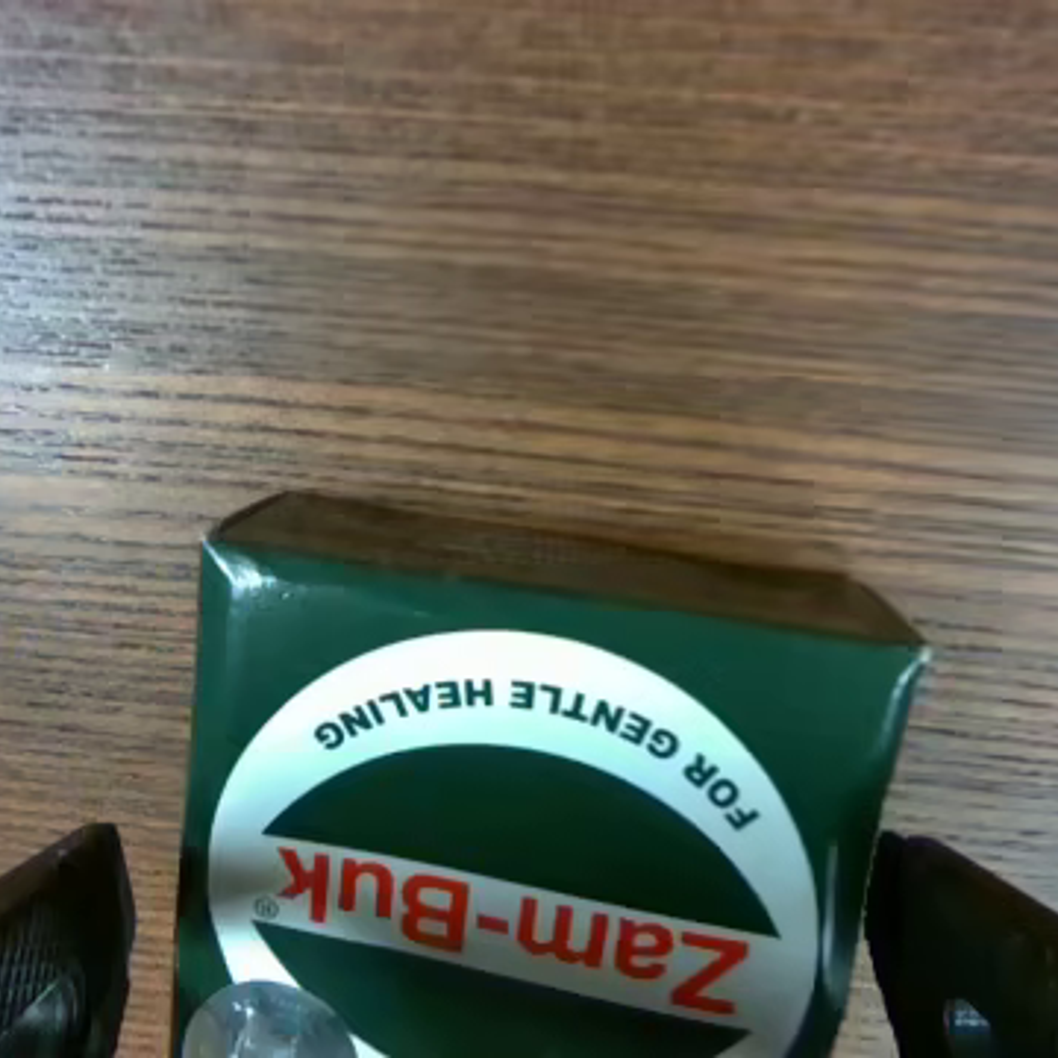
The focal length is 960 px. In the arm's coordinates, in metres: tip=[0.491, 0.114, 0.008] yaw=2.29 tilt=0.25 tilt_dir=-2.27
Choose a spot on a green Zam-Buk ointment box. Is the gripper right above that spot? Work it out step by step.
Green Zam-Buk ointment box: at (548, 733)
Spot straight below the gripper: (521, 875)
Offset right in the image: about 0.003 m
Offset up in the image: about 0.020 m
Image right, in the arm's axes = (cos(yaw), sin(yaw)) = (cos(2.29), sin(2.29)) = (-0.659, 0.752)
Image up, in the arm's axes = (-sin(yaw), cos(yaw)) = (-0.752, -0.659)
Move = offset right * image right + offset up * image up = 0.003 * (-0.659, 0.752) + 0.020 * (-0.752, -0.659) = (-0.017, -0.011) m
Target = tip + move = (0.491, 0.114) + (-0.017, -0.011) = (0.474, 0.103) m
Length of the move = sqrt((-0.017)^2 + (-0.011)^2) = 0.02025 m
Lined up (within 0.02 m)? 0.02025 >= 0.02, so no
